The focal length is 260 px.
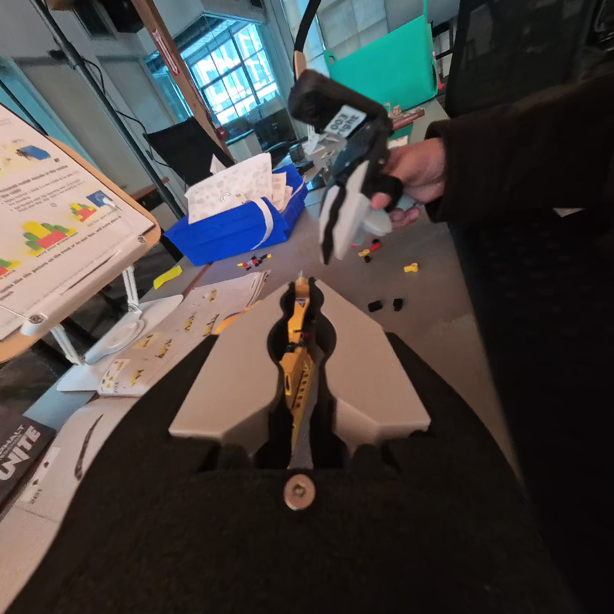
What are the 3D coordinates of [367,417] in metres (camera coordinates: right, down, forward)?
(0.015, 0.028, 0.067)

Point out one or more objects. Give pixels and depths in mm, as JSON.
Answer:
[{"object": "long yellow lego panel", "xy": [298, 351], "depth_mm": 251}, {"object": "blue bin", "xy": [236, 228], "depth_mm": 557}, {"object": "tilted instruction board", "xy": [59, 231], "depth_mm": 388}, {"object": "grey table", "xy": [417, 320], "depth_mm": 273}]

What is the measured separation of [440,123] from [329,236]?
0.570ft

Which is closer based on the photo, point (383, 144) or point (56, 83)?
point (383, 144)

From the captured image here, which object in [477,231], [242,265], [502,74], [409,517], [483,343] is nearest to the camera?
[409,517]

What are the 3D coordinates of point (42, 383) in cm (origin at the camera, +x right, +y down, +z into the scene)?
(-205.4, 59.4, 205.5)

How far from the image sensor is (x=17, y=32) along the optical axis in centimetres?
302.0

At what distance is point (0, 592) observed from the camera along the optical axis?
22.2 cm

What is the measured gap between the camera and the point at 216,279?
0.559m

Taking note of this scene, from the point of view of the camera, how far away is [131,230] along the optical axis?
1.509ft

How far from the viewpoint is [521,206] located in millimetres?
295

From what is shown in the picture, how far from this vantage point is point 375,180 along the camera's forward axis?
25.8 centimetres

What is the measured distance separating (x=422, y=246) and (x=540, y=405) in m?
0.247

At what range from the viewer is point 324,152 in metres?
1.150

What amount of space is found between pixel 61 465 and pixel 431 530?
41.2cm

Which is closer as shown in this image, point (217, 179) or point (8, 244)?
point (8, 244)

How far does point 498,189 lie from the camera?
282mm
